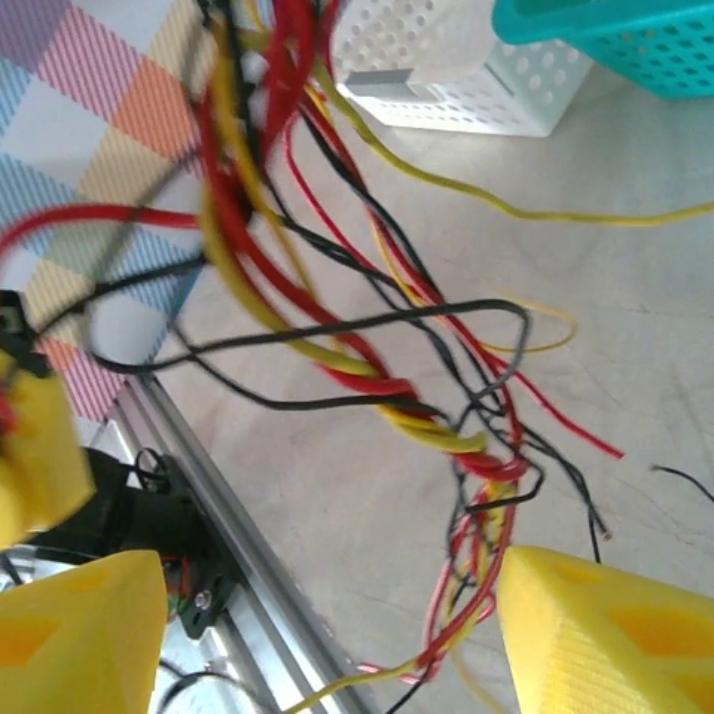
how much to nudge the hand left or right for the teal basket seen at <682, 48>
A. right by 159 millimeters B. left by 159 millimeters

A

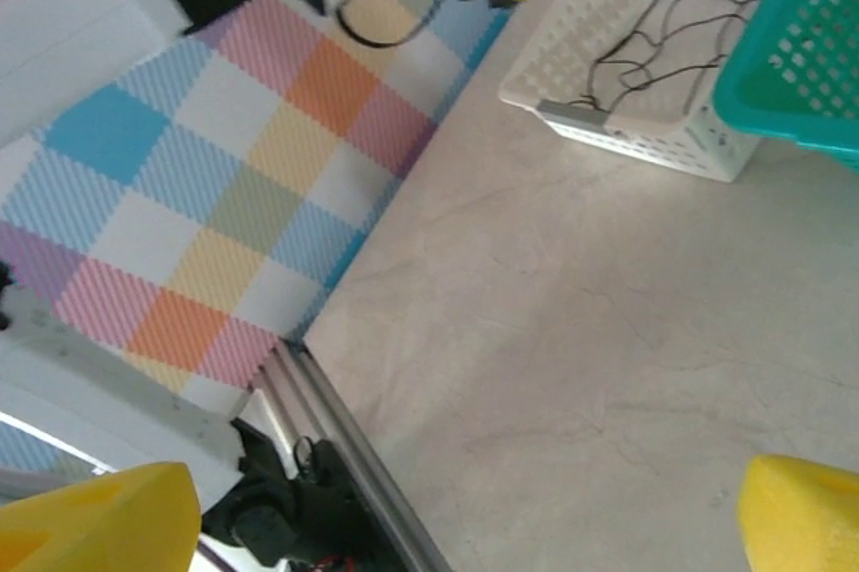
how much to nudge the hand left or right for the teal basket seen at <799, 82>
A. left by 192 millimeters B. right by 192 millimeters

B

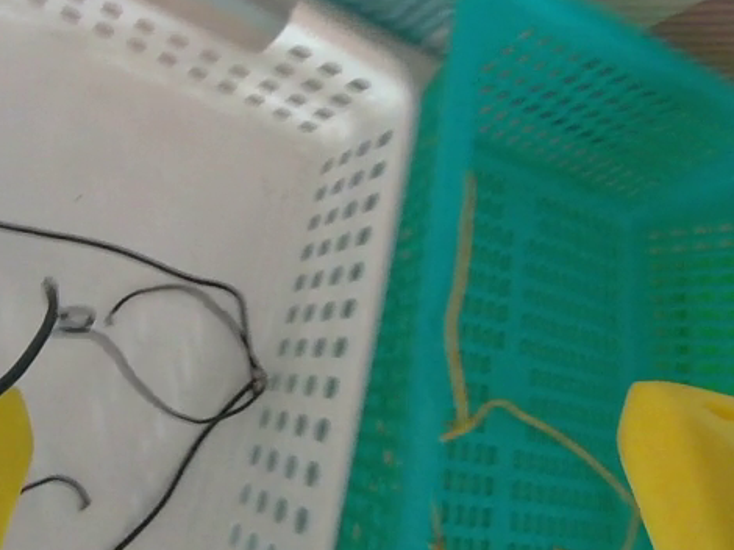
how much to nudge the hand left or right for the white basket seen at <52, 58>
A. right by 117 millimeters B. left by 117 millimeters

B

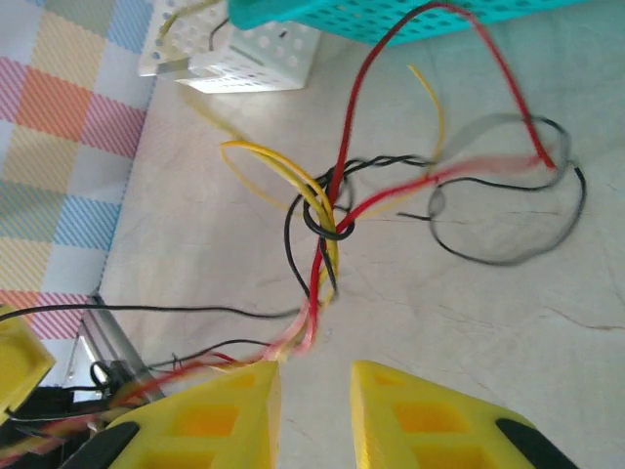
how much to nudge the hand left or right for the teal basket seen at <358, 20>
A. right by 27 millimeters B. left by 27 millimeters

A

